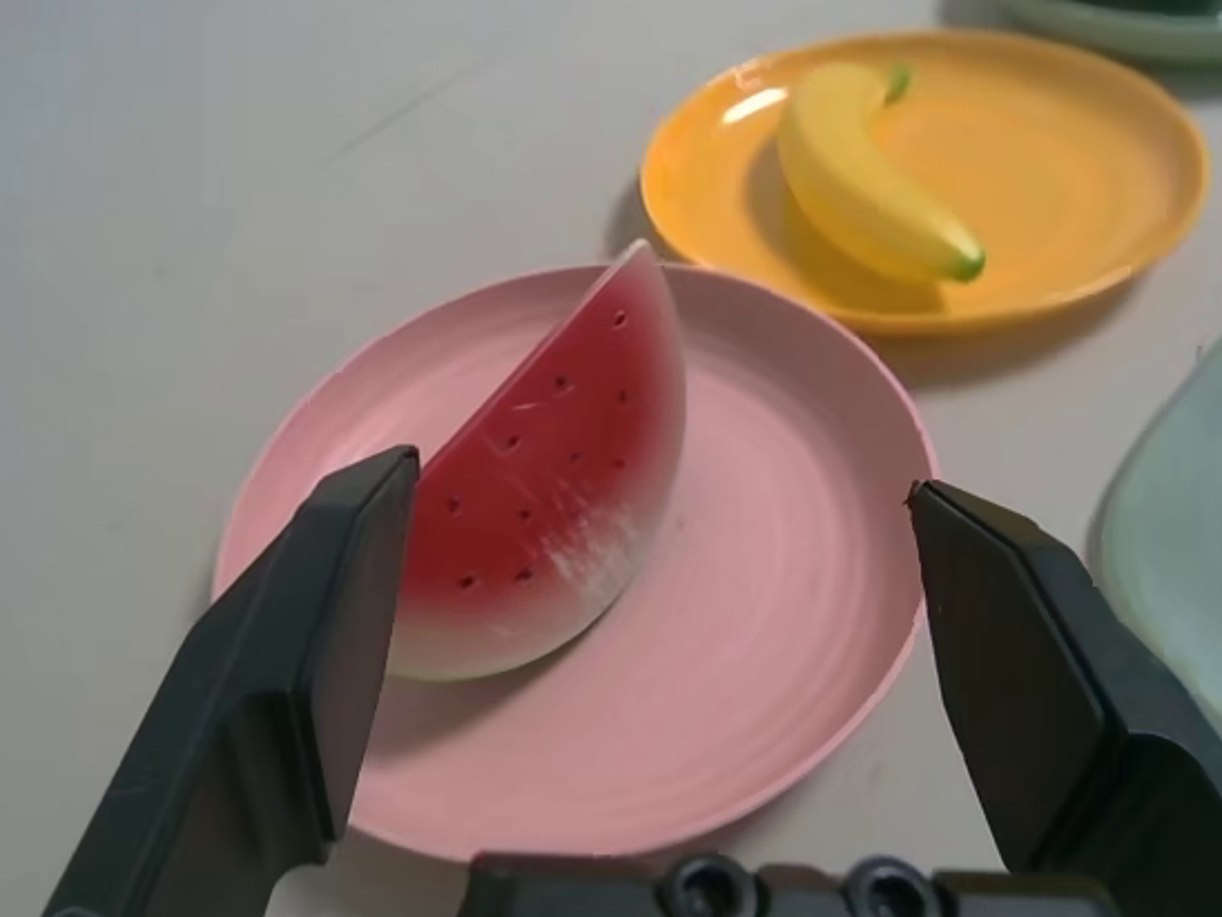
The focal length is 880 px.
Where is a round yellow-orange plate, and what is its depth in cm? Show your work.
Location: (1067, 159)
Edge pixels: (641, 181), (1207, 181)
Span in the image = 1207 - 641 = 566 px
Actual span ≈ 18.4 cm
Depth = focal length * actual span / span in the image = 880 * 18.4 / 566 = 28.6 cm
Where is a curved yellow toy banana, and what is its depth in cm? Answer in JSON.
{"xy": [864, 204], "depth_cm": 29.1}
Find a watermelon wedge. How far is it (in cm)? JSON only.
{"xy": [540, 505], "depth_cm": 19.8}
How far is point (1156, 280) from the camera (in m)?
0.27
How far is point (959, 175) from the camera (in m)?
0.31
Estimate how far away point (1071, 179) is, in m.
0.30
